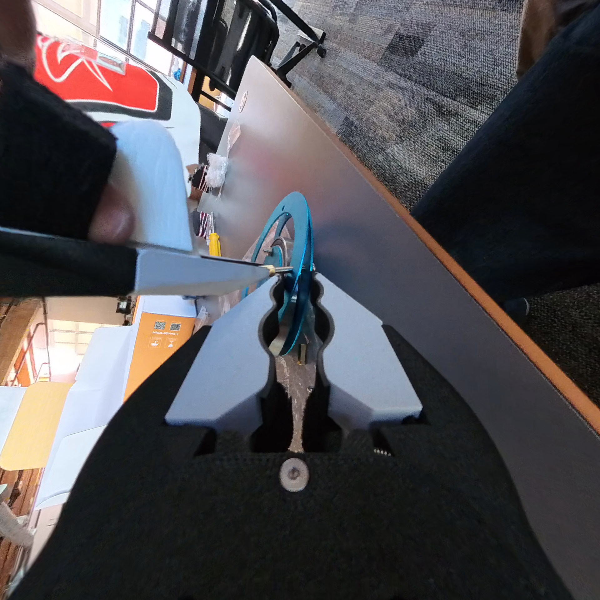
the grey worktop at (373,227) distance to camera (inches): 6.1
distance from camera to the surface at (596,6) (inches): 8.6
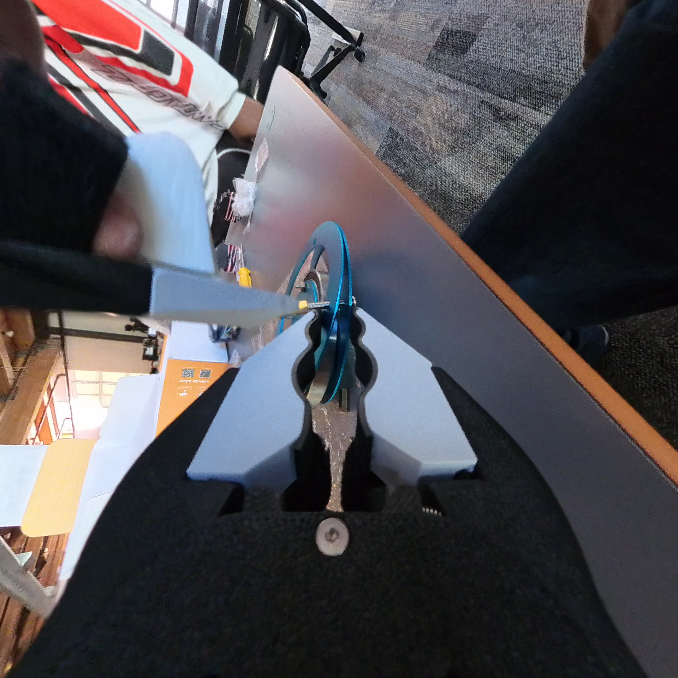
the surface at (468,87) distance to camera (inches): 42.5
distance from camera to the table at (422,293) (inches): 5.8
